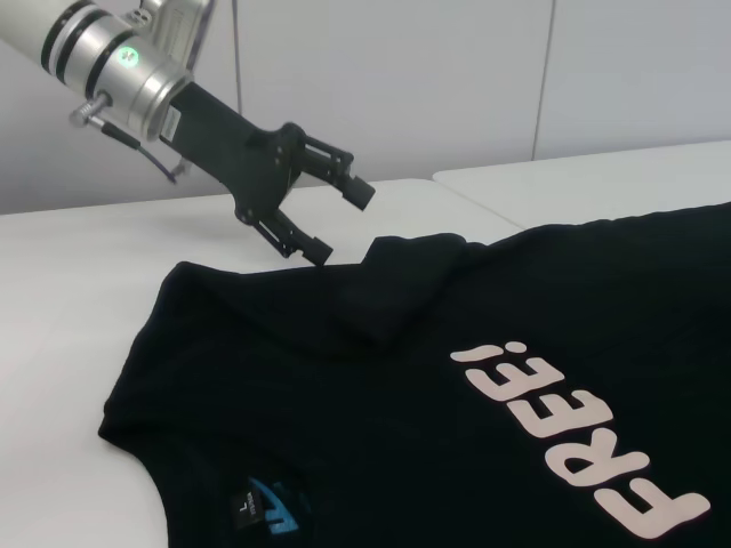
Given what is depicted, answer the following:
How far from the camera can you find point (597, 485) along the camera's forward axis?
33.8cm

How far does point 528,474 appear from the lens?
13.55 inches

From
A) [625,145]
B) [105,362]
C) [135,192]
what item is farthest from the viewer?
[625,145]

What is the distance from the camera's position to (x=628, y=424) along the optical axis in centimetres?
38.6

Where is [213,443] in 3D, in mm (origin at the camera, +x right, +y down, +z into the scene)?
(-82, 87, 357)

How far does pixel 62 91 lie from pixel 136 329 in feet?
1.193

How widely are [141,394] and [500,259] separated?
1.077 feet

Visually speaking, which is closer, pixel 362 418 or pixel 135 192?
pixel 362 418

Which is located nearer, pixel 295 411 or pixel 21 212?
pixel 295 411

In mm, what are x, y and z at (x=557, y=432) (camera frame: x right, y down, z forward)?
(100, 85, 377)

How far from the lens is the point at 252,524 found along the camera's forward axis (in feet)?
0.996

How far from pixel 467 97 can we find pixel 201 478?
67.8cm

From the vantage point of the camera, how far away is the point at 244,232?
2.156ft

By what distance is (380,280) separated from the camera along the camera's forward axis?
0.539m

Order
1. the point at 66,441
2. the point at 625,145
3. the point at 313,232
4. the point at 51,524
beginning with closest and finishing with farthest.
the point at 51,524
the point at 66,441
the point at 313,232
the point at 625,145

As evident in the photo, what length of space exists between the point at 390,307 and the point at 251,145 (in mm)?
156

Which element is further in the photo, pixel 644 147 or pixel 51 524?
pixel 644 147

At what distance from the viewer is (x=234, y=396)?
0.398 m

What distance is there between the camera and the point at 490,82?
89.4 centimetres

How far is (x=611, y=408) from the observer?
1.311 ft

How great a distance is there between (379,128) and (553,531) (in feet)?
2.076

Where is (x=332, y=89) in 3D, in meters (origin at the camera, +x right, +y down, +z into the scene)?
(-0.047, -0.220, 0.822)

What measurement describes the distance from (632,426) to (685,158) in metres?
0.707
